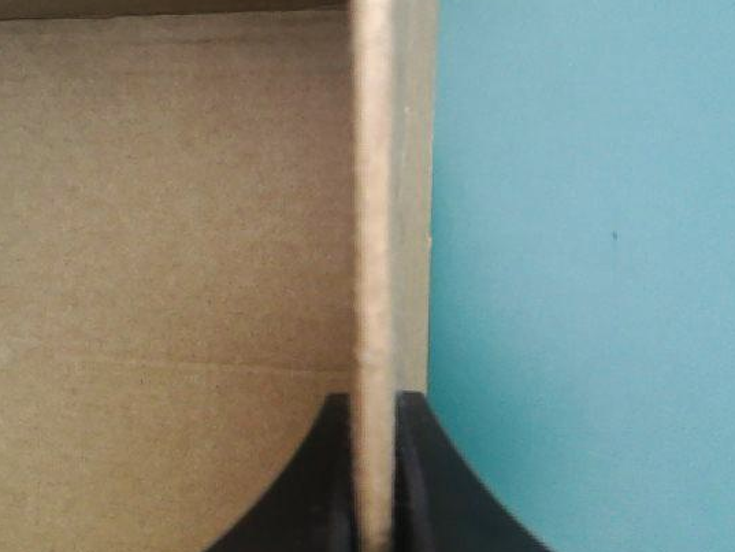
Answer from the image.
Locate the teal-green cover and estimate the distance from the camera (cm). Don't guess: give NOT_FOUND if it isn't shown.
(615,240), 24.5 centimeters

